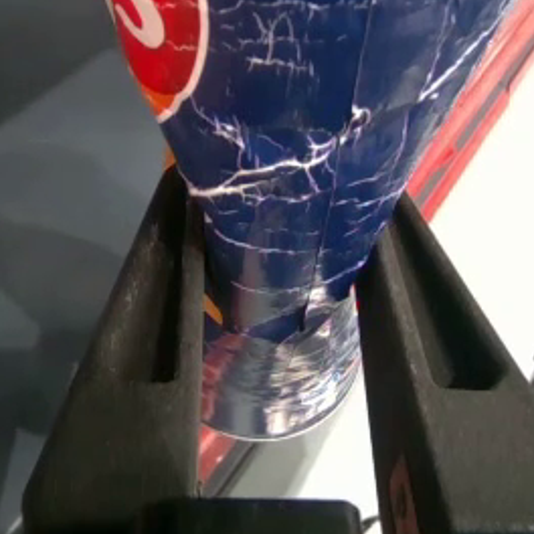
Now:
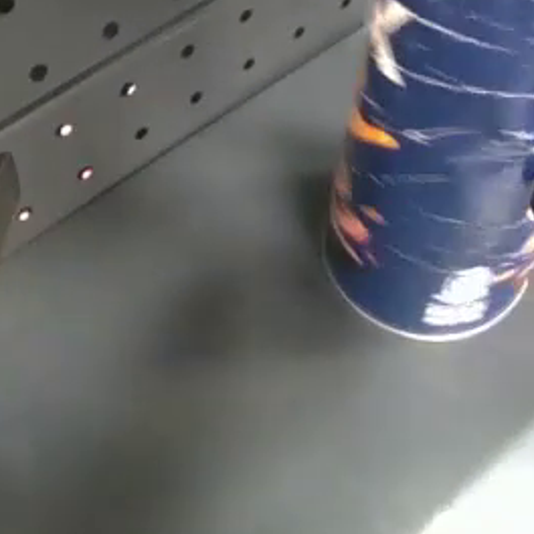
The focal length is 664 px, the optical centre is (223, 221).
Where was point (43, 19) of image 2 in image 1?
out of view
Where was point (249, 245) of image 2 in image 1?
out of view
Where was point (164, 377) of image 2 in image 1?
out of view
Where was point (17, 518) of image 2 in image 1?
out of view
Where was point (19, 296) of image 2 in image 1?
out of view
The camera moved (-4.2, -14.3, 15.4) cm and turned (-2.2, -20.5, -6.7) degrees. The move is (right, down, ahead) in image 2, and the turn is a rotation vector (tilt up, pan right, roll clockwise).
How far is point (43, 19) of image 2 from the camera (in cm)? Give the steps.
Match in image 1: out of view, so can't triangulate
Depth by eye ≈ 17.9 cm
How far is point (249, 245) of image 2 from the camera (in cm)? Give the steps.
Match in image 1: out of view, so can't triangulate
Depth by eye ≈ 22.5 cm
